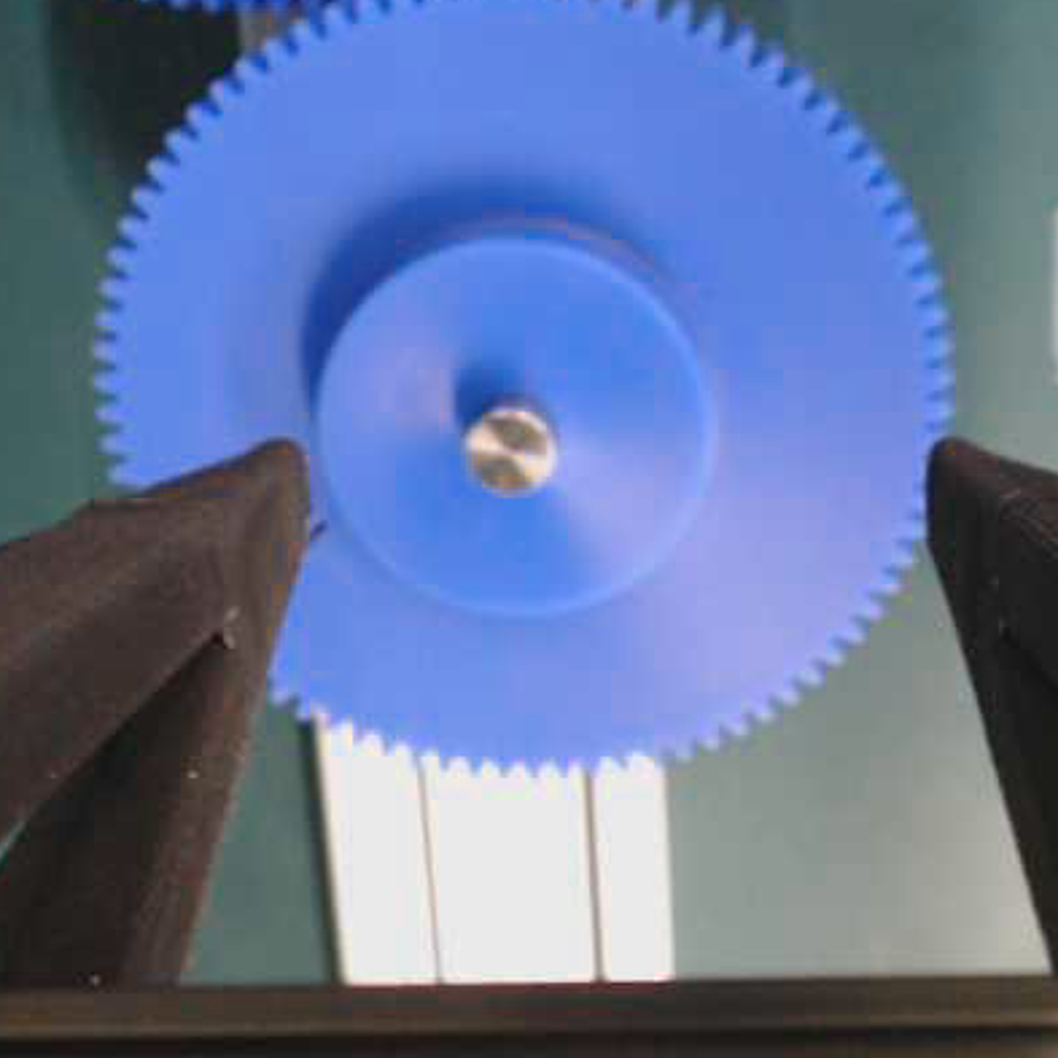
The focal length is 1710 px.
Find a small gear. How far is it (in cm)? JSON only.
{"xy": [580, 292], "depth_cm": 23.5}
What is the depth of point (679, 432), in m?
0.242
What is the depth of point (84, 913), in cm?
12.6
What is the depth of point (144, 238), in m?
0.246
